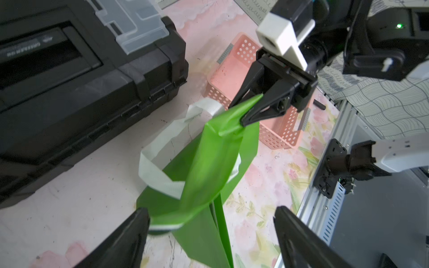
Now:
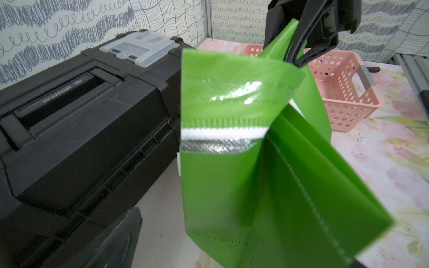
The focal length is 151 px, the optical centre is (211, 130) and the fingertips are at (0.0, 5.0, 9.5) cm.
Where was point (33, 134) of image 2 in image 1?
[5, 101]
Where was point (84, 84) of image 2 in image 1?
[54, 45]
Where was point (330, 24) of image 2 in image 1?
[283, 103]
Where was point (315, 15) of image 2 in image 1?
[274, 99]
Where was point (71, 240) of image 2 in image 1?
[40, 179]
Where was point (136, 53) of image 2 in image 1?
[120, 21]
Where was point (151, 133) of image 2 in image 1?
[119, 111]
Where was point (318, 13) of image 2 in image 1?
[277, 99]
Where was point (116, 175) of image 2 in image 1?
[82, 140]
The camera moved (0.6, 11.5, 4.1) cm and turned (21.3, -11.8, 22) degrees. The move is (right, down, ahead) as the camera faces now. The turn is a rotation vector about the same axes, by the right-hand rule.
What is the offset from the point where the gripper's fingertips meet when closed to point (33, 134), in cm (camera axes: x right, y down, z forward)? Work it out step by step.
Same point in image 1: (5, 101)
Lens distortion: small
With the camera's turn undone = (5, 101) rotated by (-21.3, 11.8, -22) degrees = (76, 221)
Disparity in y = 221 - 134 = 87 px
Pixels from centre = 221 - 130 = 91 px
Depth = (focal length · move down - pixels from centre · move ahead) / disparity = (151 · 11.5 - 91 · 4.1) / 87 = (1736.5 - 373.1) / 87 = 1363.4 / 87 = 15.7 cm
Right of the camera ≈ -18.7 cm
Down from the camera ≈ 0.4 cm
Offset = (right, down, depth) - fingertips = (-18.7, 0.4, 15.7) - (0.0, 5.0, 9.5) = (-18.7, -4.6, 6.2) cm
Between the fingers? no
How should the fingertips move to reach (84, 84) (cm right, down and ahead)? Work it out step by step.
Same point in image 1: (54, 45)
Lens distortion: small
With the camera's turn undone = (54, 45) rotated by (-21.3, 11.8, -22) degrees = (108, 159)
Disparity in y = 159 - 84 = 75 px
Pixels from centre = 159 - 130 = 29 px
Depth = (focal length · move down - pixels from centre · move ahead) / disparity = (151 · 11.5 - 29 · 4.1) / 75 = (1736.5 - 118.9) / 75 = 1617.6 / 75 = 21.6 cm
Right of the camera ≈ -18.3 cm
Down from the camera ≈ -6.2 cm
Offset = (right, down, depth) - fingertips = (-18.3, -6.2, 21.6) - (0.0, 5.0, 9.5) = (-18.3, -11.2, 12.1) cm
Between the fingers? no
